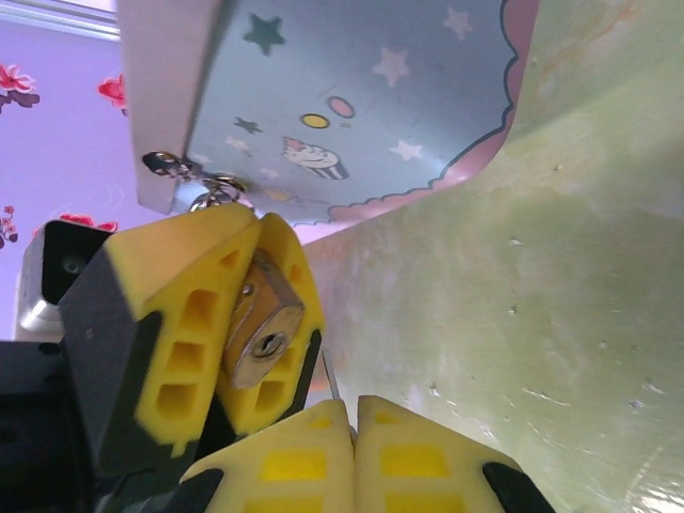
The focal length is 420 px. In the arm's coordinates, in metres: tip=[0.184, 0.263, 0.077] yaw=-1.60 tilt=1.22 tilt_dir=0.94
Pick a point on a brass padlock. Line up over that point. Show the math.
Brass padlock: pixel (261, 322)
Going straight down, the gripper lands at: (563, 390)
Error right in the picture ≈ -0.016 m
Error up in the picture ≈ 0.023 m
Picture right, in the arm's axes = (cos(yaw), sin(yaw)) = (cos(-1.60), sin(-1.60)) = (-0.029, -1.000)
Picture up, in the arm's axes = (-sin(yaw), cos(yaw)) = (1.000, -0.029)
Move = error right × picture right + error up × picture up = -0.016 × (-0.029, -1.000) + 0.023 × (1.000, -0.029) = (0.023, 0.015) m
Target = tip + move = (0.184, 0.263) + (0.023, 0.015) = (0.207, 0.278) m
Distance to move = √(0.023² + 0.015²) = 0.027 m
Lined up already (within 0.02 m)? 0.027 ≥ 0.02, so no
